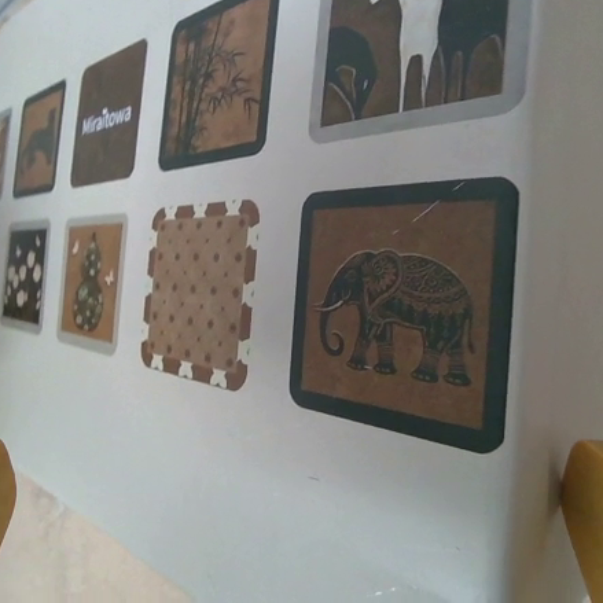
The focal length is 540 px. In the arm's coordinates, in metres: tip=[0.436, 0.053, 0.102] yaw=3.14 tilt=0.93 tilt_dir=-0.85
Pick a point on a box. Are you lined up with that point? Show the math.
Box: at (256, 495)
Spot straight below the gripper: (308, 460)
Gap right in the image ≈ -0.014 m
Gap up in the image ≈ -0.009 m
Image right, in the arm's axes = (cos(yaw), sin(yaw)) = (cos(3.14), sin(3.14)) = (-1.000, 0.002)
Image up, in the arm's axes = (-sin(yaw), cos(yaw)) = (-0.002, -1.000)
Move = gap right × image right + gap up × image up = -0.014 × (-1.000, 0.002) + (-0.009) × (-0.002, -1.000) = (0.014, 0.009) m
Goal = tip + move = (0.436, 0.053) + (0.014, 0.009) = (0.450, 0.062) m
Distance to move = √(0.014² + 0.009²) = 0.017 m
Lined up (within 0.02 m)? 0.017 < 0.02, so yes
